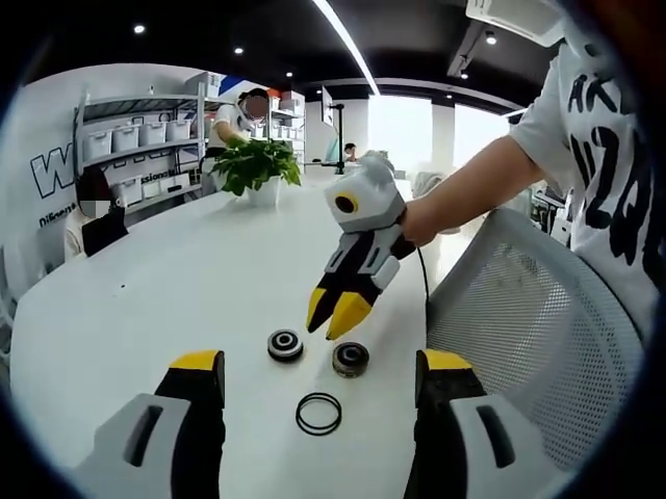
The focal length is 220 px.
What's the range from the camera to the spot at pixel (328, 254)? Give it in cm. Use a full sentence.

The distance from the camera to the spot at pixel (328, 254) is 48.7 centimeters.

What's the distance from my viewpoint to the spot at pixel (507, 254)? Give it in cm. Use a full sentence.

In camera coordinates, the spot at pixel (507, 254) has a depth of 21.5 centimeters.

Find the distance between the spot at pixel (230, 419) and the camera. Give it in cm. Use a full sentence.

The depth at the spot at pixel (230, 419) is 15.9 centimeters.

